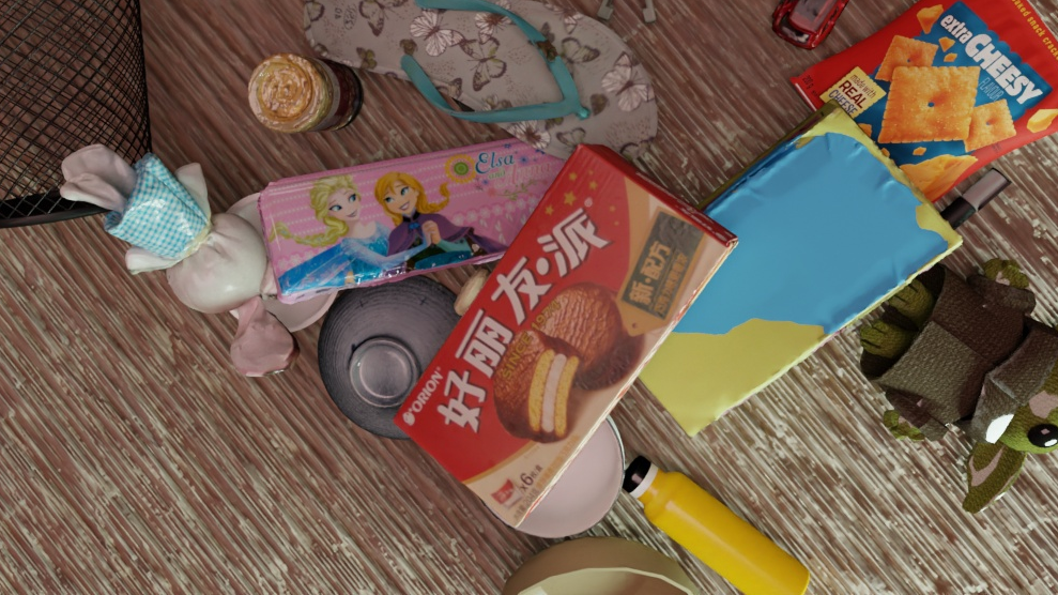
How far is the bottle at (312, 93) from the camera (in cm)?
72.2
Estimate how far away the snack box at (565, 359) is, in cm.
65.1
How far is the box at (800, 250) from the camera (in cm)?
67.3
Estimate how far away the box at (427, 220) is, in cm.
70.1
